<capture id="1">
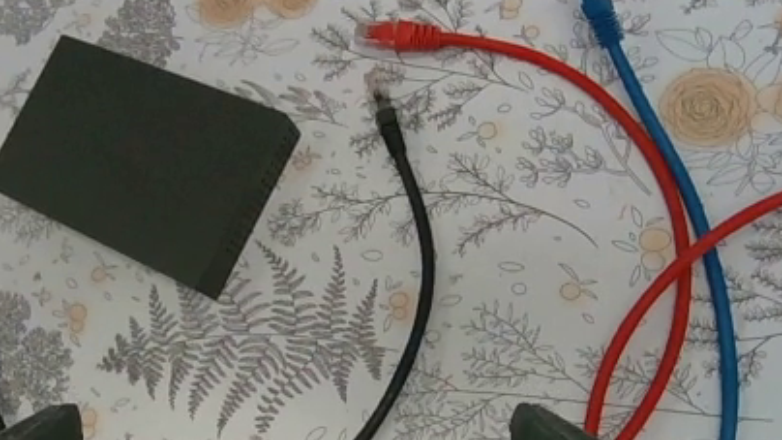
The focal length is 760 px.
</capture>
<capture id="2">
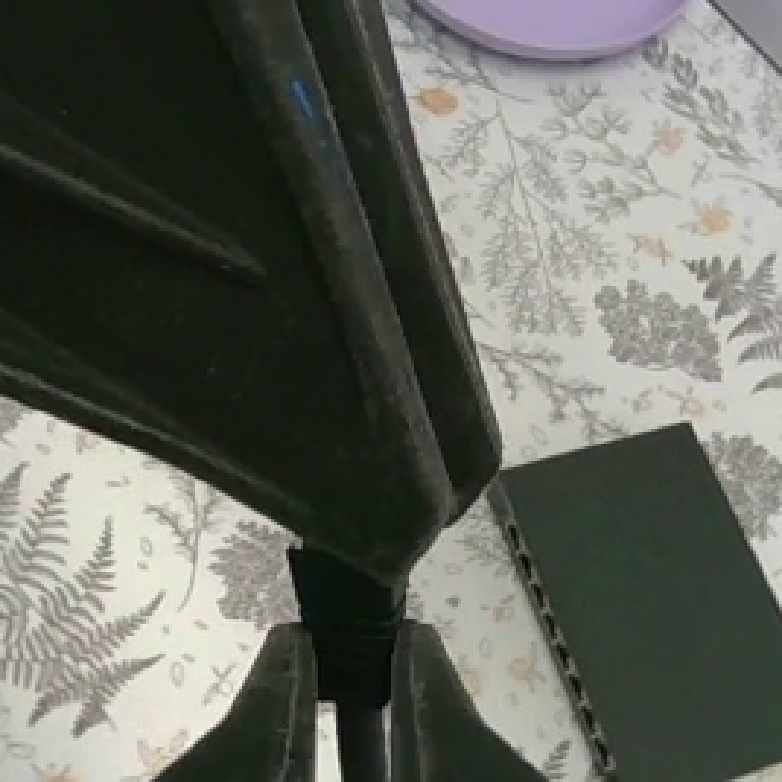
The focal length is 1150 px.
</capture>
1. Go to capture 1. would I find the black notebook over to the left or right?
left
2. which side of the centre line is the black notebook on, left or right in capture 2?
right
